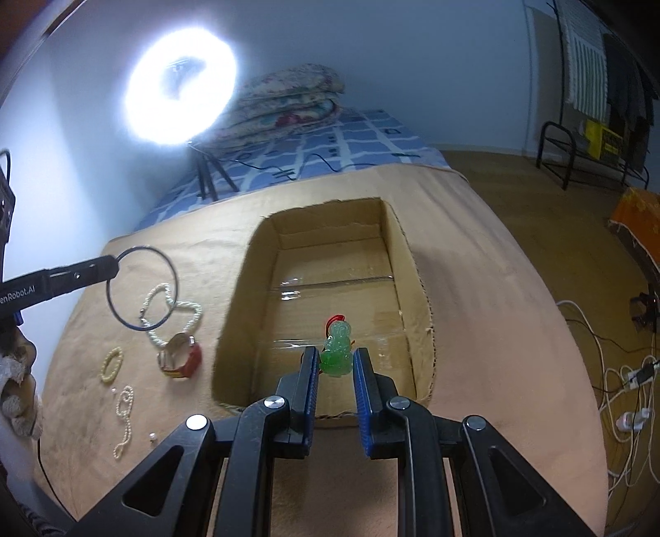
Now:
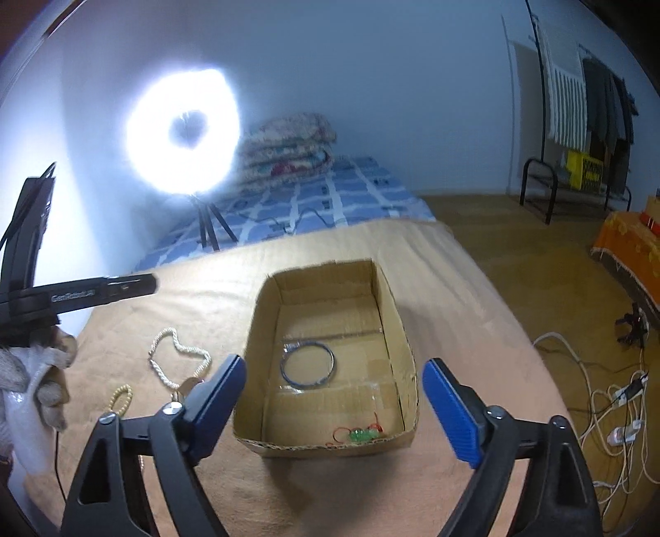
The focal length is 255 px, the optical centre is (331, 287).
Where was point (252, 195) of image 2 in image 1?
[256, 147]
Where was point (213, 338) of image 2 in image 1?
[205, 289]
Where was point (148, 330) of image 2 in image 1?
[143, 288]
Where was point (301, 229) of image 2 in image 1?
[305, 174]
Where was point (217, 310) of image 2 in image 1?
[212, 260]
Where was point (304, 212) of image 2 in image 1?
[309, 158]
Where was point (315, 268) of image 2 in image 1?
[317, 207]
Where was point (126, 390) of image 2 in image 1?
[117, 353]
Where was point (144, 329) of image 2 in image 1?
[139, 287]
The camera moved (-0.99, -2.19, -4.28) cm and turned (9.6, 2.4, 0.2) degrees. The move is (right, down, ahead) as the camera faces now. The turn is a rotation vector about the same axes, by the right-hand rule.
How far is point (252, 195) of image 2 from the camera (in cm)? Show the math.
In image 1: (256, 147)
Lens distortion: too large to triangulate
Depth by eye ≈ 106.2 cm
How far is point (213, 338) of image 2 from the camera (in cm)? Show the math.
In image 1: (205, 289)
Lens distortion: too large to triangulate
Depth by eye ≈ 38.3 cm
